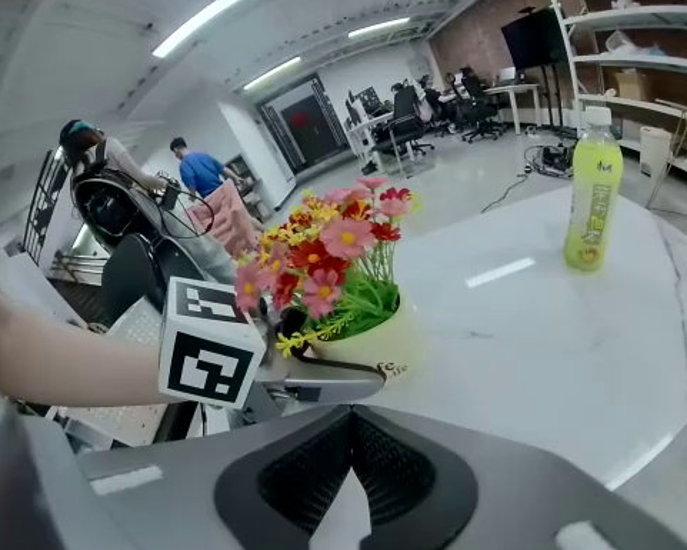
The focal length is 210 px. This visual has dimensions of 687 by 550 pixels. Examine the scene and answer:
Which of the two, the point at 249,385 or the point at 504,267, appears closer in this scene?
the point at 249,385

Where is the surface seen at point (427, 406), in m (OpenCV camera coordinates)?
(0.091, 0.141, 0.199)

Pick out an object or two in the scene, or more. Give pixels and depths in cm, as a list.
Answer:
- pot [362,342]: 17.1 cm

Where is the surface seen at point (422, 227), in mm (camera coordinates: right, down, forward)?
(510, -315, 1361)

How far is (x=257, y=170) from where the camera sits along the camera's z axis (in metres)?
3.776

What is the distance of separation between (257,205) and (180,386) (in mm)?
4141

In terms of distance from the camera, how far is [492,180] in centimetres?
150.7

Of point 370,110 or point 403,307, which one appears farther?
point 370,110

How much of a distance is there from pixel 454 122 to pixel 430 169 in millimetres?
2758

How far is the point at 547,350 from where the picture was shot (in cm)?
17.7

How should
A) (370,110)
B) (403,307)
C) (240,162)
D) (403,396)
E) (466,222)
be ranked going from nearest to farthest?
(403,307) → (403,396) → (466,222) → (370,110) → (240,162)

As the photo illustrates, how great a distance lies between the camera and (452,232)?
42.4 centimetres

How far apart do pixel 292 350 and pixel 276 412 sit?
5.5 centimetres

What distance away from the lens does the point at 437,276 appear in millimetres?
345

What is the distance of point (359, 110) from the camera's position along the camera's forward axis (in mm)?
2610

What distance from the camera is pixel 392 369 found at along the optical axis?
18.6 cm

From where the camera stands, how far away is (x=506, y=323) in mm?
228

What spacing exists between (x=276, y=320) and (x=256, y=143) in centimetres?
515.9
